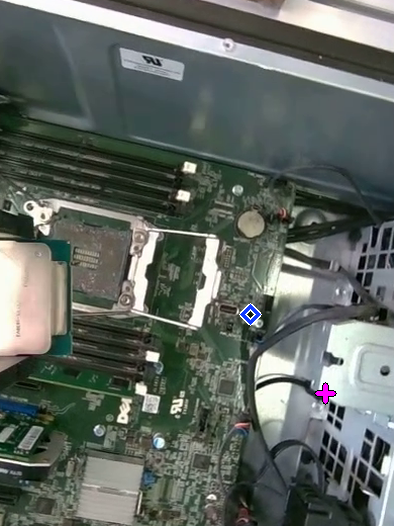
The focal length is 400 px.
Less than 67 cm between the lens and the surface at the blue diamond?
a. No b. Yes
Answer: b
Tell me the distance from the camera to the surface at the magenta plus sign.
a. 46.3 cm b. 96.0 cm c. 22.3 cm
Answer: c
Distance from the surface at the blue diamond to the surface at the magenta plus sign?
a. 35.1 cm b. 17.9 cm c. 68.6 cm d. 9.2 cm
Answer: d
